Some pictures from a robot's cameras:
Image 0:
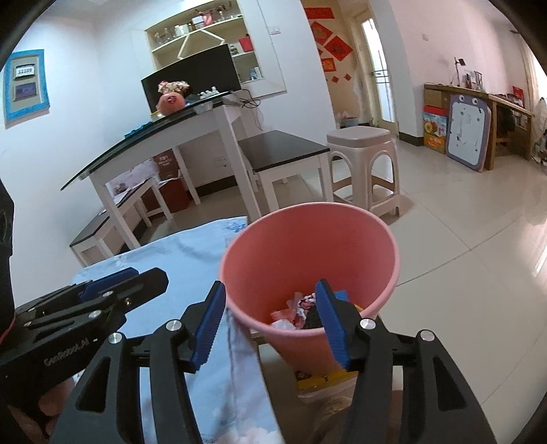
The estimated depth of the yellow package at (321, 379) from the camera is 30cm.
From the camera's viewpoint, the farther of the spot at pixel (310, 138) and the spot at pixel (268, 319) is the spot at pixel (310, 138).
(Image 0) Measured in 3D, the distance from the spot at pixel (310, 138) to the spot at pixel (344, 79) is 166cm.
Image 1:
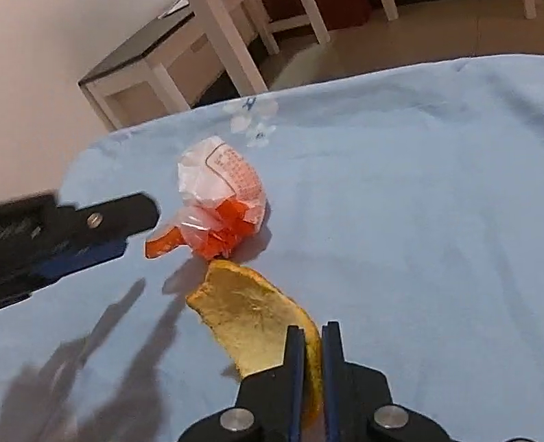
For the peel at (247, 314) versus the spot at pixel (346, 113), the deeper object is the spot at pixel (346, 113).
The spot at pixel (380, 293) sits 17cm from the camera.
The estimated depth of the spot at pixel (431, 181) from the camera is 19cm.
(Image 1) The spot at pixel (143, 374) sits 20cm from the camera.
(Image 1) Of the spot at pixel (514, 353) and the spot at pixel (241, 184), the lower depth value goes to the spot at pixel (514, 353).
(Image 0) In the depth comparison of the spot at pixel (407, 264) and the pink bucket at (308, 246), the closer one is the pink bucket at (308, 246).
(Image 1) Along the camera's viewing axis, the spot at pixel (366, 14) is 158cm out.
